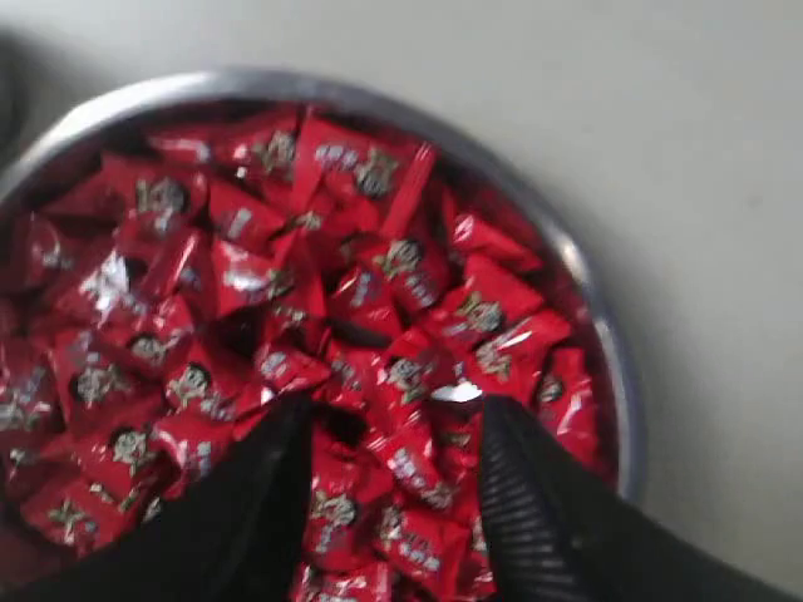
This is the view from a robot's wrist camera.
> Is the tool tip left of the bowl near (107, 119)? (Y/N)
N.
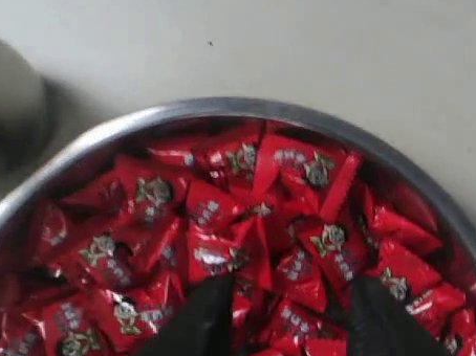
> Is the tool tip left of the bowl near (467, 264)? (Y/N)
Y.
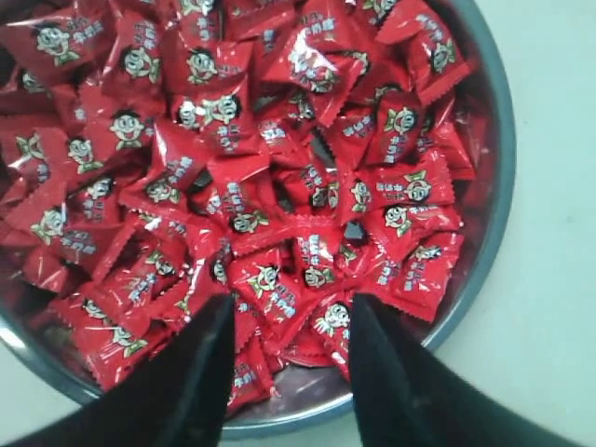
> Is the tool tip left of the bowl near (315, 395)? (Y/N)
Y.
